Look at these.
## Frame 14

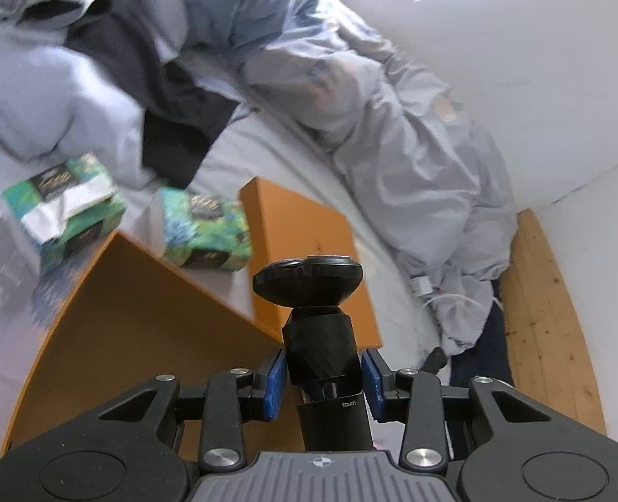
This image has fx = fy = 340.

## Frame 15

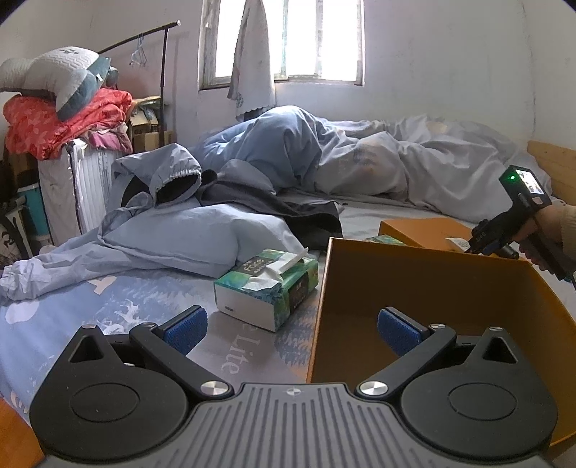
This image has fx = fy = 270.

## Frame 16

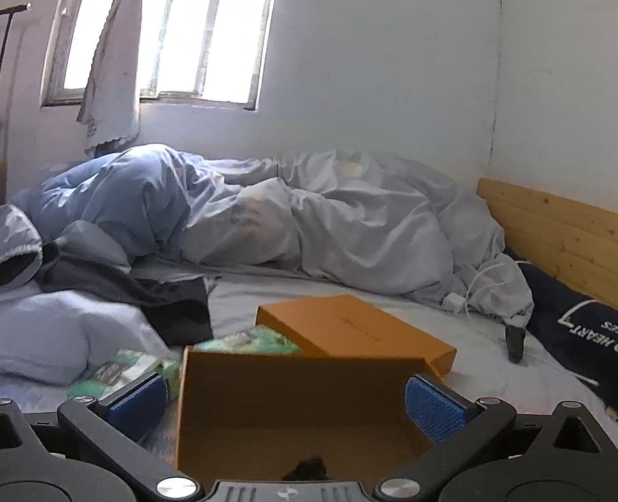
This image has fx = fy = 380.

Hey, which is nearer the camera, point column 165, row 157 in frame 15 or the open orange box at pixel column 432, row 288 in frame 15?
open orange box at pixel column 432, row 288 in frame 15
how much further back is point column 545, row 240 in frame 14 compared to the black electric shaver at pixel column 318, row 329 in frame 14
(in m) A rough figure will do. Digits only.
0.96
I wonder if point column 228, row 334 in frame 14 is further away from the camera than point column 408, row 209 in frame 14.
no
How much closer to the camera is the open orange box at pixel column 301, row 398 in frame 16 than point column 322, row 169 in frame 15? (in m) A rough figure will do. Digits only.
0.41
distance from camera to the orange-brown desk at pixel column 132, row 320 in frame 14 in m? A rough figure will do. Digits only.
0.30
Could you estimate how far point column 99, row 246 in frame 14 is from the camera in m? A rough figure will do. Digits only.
0.31
